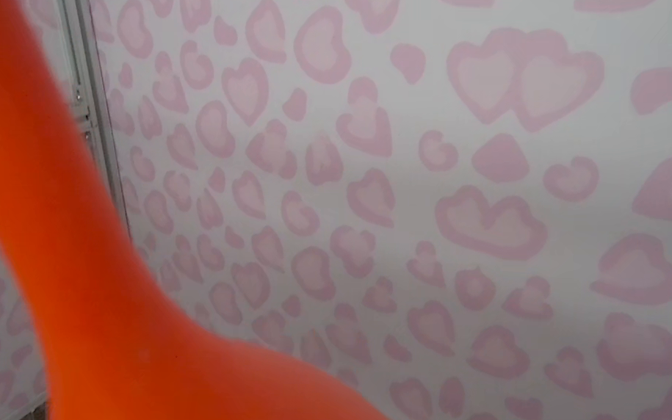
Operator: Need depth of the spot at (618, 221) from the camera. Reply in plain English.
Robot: I'd estimate 45.1 cm.
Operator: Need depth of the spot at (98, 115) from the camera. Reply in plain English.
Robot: I'd estimate 73.4 cm.
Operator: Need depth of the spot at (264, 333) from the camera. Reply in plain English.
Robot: I'd estimate 73.7 cm.
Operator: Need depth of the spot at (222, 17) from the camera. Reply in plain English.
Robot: I'd estimate 58.4 cm.
